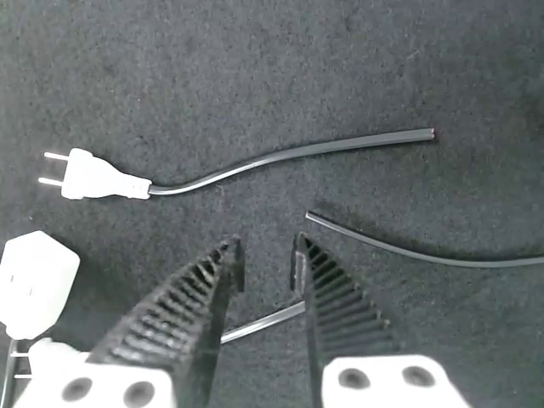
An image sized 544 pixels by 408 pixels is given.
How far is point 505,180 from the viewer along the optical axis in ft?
0.487

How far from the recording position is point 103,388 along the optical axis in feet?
0.241

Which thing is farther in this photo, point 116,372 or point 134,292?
point 134,292

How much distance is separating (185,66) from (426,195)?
11.6cm

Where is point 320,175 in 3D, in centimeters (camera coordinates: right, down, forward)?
(2.3, -1.0, 16.4)

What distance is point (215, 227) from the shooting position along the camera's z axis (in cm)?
17.8

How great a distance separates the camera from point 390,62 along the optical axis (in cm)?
15.2

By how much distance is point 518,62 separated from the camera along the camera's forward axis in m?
0.142

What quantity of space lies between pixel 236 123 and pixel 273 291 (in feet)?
0.253

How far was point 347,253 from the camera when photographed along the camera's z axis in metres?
0.166

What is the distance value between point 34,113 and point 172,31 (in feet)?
0.271

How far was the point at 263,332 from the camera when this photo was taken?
180 mm

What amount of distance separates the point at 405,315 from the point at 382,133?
7.7 centimetres

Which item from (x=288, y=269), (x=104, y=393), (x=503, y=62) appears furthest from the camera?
(x=288, y=269)

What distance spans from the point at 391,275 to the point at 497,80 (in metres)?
0.086

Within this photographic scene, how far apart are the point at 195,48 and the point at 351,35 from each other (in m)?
0.066

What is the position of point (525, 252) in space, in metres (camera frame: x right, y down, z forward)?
(0.100, 0.021, 0.150)

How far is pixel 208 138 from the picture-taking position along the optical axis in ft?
0.567

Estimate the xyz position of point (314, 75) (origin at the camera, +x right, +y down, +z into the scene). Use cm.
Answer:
(1.9, -5.1, 15.9)

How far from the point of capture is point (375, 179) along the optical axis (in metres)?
0.159

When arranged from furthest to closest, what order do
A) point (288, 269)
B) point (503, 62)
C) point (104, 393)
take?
point (288, 269)
point (503, 62)
point (104, 393)

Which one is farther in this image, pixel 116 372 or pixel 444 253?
pixel 444 253

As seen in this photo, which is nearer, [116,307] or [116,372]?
[116,372]
